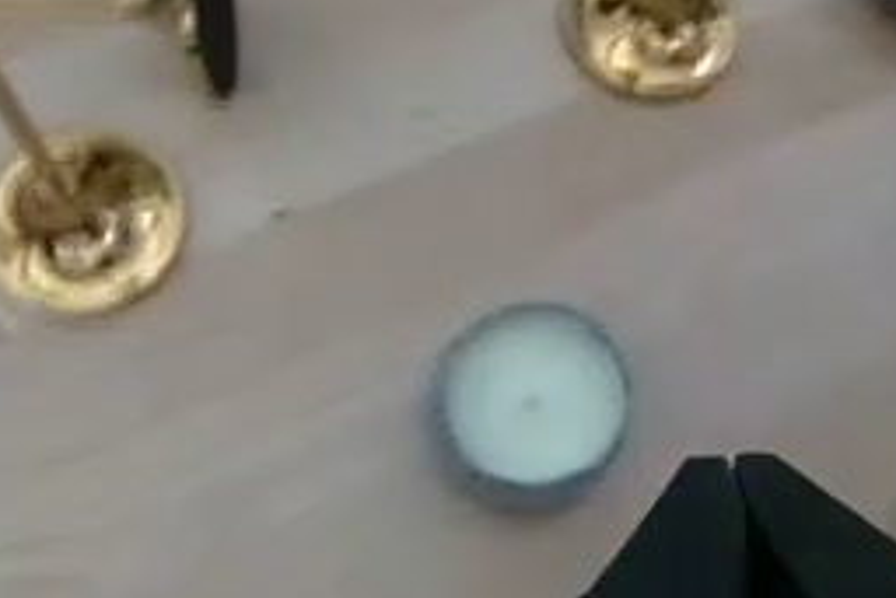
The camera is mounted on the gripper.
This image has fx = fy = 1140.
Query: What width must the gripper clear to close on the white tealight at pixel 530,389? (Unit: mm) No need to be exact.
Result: 58 millimetres
